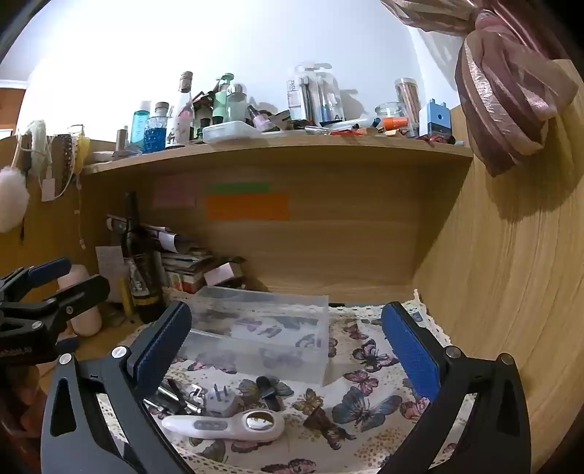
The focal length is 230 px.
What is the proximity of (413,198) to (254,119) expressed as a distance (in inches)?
15.47

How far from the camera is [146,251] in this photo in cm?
39.9

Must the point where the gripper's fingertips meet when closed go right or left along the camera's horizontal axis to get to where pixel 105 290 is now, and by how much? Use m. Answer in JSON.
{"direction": "left", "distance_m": 0.122}

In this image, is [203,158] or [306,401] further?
[203,158]

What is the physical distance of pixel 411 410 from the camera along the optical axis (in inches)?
7.72

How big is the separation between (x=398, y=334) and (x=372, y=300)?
48.8 cm

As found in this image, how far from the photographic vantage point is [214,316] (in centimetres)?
45.8

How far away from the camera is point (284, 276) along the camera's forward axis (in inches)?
21.66

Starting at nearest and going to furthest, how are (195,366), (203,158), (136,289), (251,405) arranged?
(251,405), (195,366), (203,158), (136,289)

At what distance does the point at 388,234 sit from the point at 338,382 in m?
0.35

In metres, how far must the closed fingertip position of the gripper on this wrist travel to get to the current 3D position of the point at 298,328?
0.33

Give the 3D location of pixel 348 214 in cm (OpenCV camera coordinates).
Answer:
(13.9, -6.2, 49.7)

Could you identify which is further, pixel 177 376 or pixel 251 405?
pixel 177 376

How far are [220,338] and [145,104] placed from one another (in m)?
0.53

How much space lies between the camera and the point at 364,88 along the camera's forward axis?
17.21 inches

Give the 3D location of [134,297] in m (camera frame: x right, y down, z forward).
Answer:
(-0.330, 0.120, 0.396)

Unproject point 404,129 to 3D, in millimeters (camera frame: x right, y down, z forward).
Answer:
(178, -170, 277)

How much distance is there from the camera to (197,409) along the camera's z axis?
0.21 metres

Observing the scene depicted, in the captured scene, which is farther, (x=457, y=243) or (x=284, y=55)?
(x=284, y=55)

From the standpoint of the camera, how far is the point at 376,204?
482 millimetres

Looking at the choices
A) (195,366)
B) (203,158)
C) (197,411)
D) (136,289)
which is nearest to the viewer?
(197,411)

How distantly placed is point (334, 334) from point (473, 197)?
34.6 cm

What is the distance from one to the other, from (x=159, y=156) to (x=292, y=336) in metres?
0.39

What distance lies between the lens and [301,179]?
1.614 feet

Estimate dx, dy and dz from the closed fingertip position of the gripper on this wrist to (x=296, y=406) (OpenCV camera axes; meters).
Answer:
(0.012, 0.181, 0.111)

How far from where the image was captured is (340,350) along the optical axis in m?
0.35

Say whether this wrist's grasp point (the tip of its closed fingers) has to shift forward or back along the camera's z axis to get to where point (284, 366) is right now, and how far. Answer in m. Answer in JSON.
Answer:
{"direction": "forward", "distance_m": 0.151}
